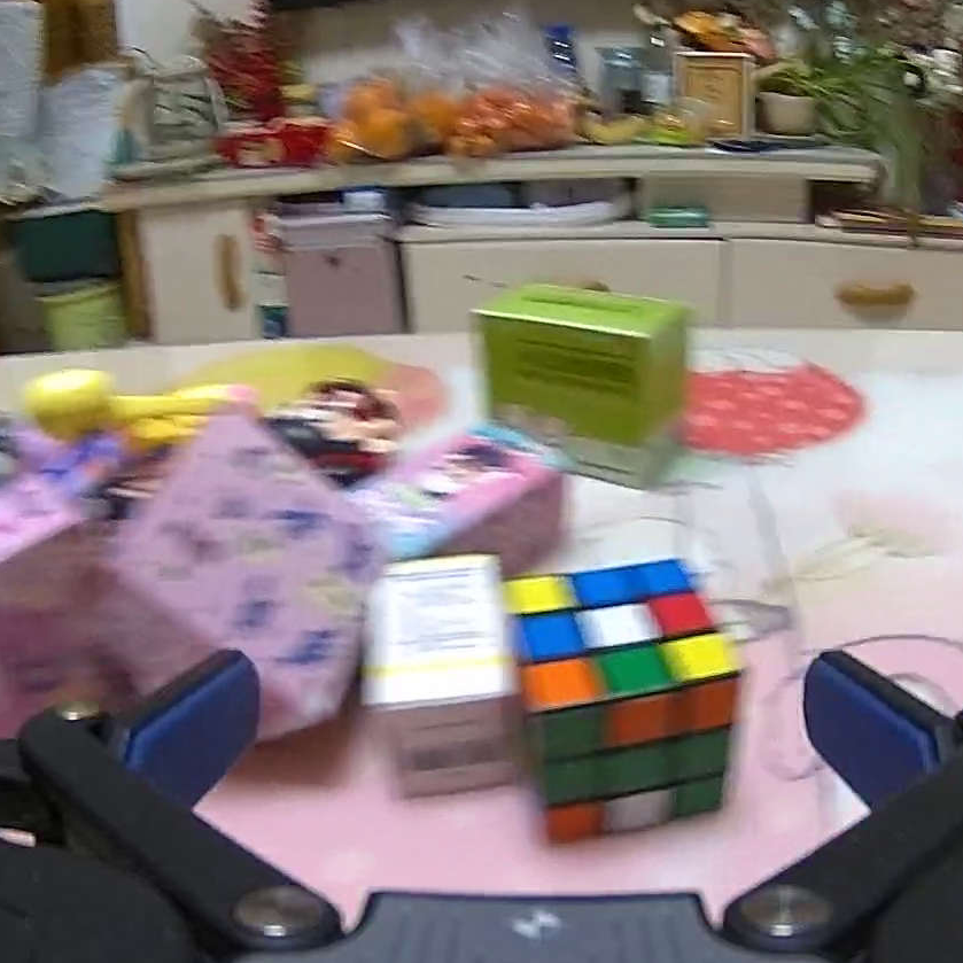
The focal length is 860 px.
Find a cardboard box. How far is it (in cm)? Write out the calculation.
Pixel: (587, 372)
Opposite edges: (482, 370), (684, 397)
Size in pixels = √((684 - 482)² + (397 - 370)²) = 204 px
Physical size ≈ 8.6 cm
Depth = focal length × physical size / size in pixels = 860 × 8.6 / 204 = 36.3 cm
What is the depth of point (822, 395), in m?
0.425
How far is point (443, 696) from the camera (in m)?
0.193
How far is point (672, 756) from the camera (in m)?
0.185
